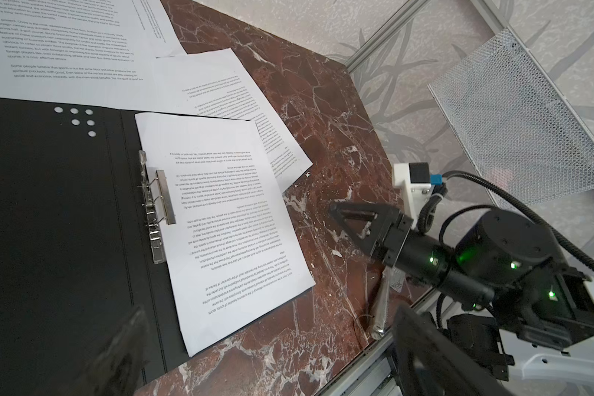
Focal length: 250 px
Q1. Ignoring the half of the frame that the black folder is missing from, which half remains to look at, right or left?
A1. left

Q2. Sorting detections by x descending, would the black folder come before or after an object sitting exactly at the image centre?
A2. after

